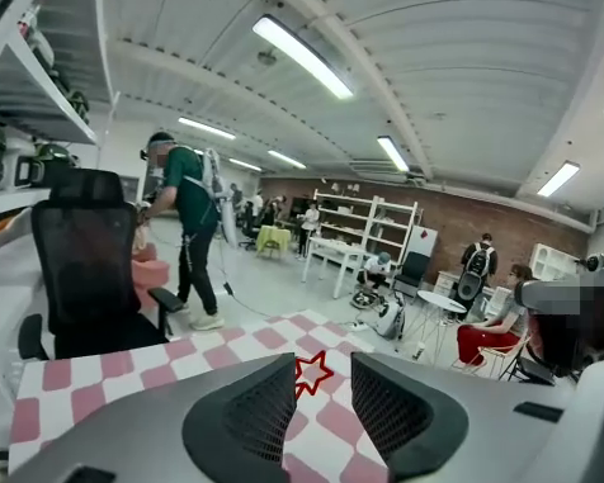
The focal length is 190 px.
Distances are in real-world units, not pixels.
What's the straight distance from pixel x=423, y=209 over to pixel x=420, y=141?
173.9 centimeters

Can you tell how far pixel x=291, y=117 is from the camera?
341.0 centimeters

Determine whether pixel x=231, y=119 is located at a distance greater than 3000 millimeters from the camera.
yes

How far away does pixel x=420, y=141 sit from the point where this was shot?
279.2 centimeters

